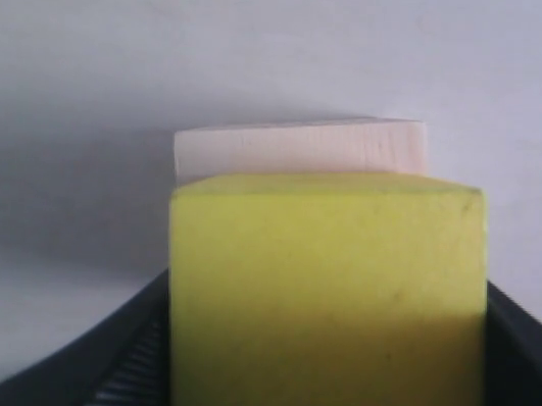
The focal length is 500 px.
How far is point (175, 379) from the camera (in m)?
0.096
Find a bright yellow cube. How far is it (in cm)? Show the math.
Position in the image: (328, 291)
Edges: (171, 306), (485, 306)
Span in pixels = 485 - 171 = 314 px
Actual span ~ 5.9 cm
Distance from the camera = focal length * actual span / span in pixels = 500 * 5.9 / 314 = 9.4 cm
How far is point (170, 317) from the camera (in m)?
0.094
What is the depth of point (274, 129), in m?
0.155
